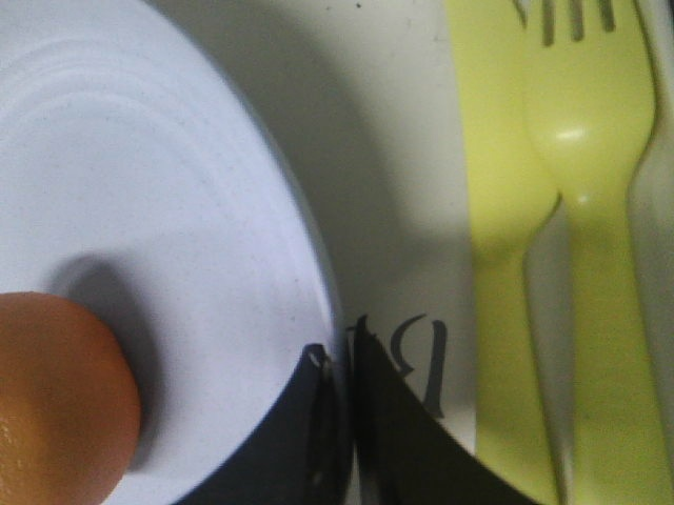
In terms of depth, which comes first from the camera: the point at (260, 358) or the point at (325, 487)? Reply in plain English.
Of the point at (260, 358) and the point at (325, 487), the one in front from the camera's view is the point at (325, 487).
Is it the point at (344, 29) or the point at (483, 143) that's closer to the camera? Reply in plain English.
Between the point at (483, 143) and the point at (344, 29), the nearer to the camera turns out to be the point at (483, 143).
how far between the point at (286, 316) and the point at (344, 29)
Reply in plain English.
The distance from the point at (286, 316) to the point at (344, 29) is 0.081 metres.
